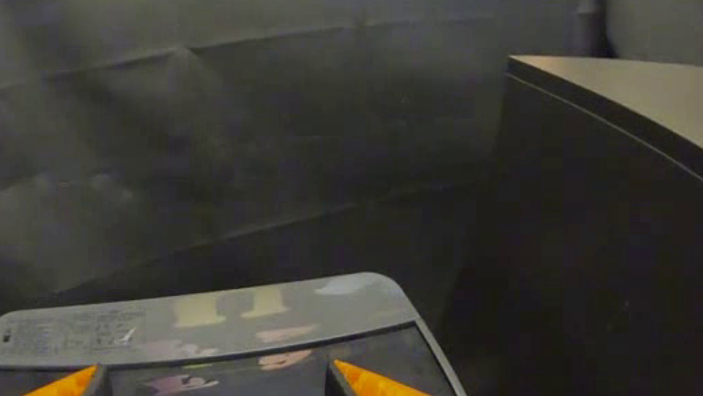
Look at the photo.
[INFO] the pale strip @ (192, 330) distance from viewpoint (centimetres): 31
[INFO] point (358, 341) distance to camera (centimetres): 33
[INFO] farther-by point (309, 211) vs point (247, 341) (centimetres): 51
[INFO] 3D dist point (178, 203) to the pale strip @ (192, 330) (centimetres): 44
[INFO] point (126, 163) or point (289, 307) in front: point (289, 307)
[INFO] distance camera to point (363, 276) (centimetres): 39
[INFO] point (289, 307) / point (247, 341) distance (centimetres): 5
